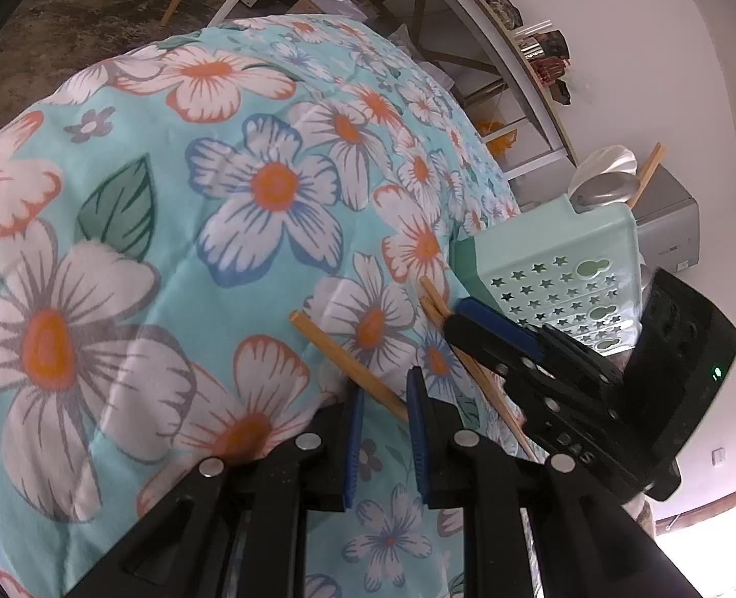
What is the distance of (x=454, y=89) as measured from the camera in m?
1.357

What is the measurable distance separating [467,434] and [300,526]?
0.049 metres

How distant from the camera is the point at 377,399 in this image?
0.107m

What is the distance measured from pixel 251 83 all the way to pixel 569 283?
229 mm

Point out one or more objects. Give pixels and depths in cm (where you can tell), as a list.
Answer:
- grey box (671, 222)
- single chopstick (343, 363): 10.1 cm
- mint-green utensil basket (558, 263): 18.5 cm
- floral cloth (175, 267): 7.2 cm

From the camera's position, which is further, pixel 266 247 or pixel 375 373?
pixel 375 373

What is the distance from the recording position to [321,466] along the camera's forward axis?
0.069 metres

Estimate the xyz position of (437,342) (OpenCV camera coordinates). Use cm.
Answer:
(3.8, 2.3, 16.5)

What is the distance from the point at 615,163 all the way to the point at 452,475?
0.224 m

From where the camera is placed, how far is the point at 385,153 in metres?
0.159

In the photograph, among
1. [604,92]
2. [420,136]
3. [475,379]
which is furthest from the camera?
[604,92]

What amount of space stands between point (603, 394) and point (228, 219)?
191mm

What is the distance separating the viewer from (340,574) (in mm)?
75

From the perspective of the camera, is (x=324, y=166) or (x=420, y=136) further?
(x=420, y=136)

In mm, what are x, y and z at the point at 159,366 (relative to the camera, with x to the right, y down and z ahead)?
(-50, 16, 62)

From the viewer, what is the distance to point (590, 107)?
1420 millimetres

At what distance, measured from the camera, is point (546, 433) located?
4.33 inches

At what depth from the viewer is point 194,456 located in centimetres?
6.1
